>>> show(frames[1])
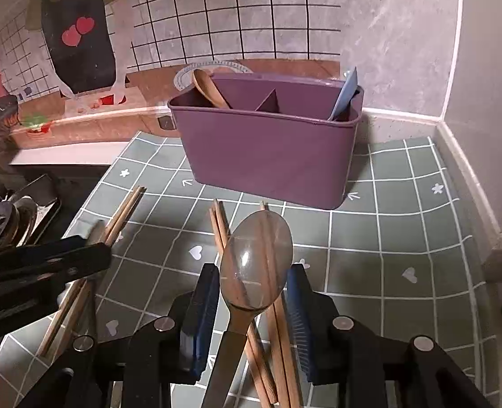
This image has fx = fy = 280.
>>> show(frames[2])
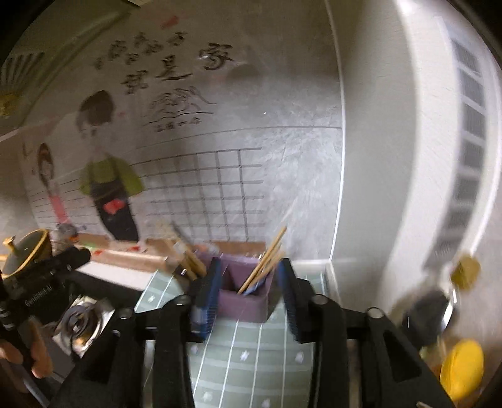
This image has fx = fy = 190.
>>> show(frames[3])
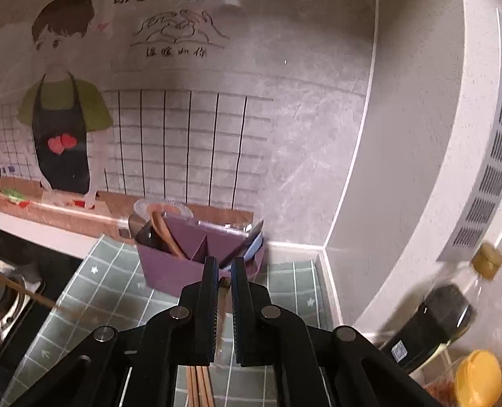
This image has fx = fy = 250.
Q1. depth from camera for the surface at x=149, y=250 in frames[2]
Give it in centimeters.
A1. around 46.6 cm

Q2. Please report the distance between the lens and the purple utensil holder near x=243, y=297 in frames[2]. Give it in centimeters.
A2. around 29.9 cm

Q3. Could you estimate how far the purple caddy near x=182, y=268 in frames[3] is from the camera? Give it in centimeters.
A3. around 33.1 cm

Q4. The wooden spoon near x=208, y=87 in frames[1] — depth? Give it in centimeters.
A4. around 29.4 cm

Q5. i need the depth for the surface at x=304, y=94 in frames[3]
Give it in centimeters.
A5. around 32.4 cm

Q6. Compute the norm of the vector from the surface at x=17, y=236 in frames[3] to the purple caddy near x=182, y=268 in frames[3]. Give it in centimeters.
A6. around 45.9 cm

